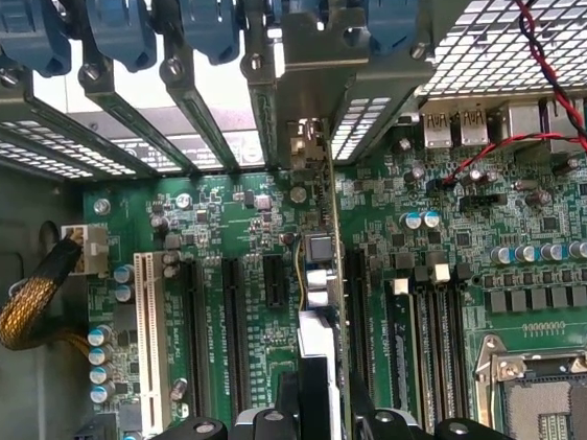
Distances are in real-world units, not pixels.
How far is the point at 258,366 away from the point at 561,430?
156 mm

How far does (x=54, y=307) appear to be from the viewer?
0.187 m

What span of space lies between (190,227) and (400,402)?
138 millimetres

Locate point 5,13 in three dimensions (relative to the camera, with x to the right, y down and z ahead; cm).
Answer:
(-6.1, -4.4, 8.7)

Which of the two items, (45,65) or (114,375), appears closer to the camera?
(45,65)

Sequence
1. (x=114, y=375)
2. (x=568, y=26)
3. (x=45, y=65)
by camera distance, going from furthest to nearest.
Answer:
(x=114, y=375) → (x=568, y=26) → (x=45, y=65)

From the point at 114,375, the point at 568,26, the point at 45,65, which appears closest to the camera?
the point at 45,65

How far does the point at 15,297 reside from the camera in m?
0.138

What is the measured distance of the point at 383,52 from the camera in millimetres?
102

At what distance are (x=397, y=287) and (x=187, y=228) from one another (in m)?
0.107

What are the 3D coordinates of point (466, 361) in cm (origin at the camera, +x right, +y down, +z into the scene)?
(8.8, 7.2, 20.6)

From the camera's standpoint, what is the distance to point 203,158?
0.618ft

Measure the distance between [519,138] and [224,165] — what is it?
0.425 feet

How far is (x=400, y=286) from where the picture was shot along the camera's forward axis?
0.620ft

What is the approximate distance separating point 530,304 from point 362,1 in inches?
7.02

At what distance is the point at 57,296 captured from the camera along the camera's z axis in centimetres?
18.9

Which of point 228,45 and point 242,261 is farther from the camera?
point 242,261

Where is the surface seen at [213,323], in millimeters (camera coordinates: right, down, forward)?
(-40, 52, 206)

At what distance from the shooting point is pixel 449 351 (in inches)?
8.08

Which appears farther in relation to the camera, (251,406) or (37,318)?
(251,406)

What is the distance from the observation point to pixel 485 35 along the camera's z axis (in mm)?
129

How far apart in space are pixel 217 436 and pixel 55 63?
9.5 centimetres

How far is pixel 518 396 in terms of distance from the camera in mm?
204
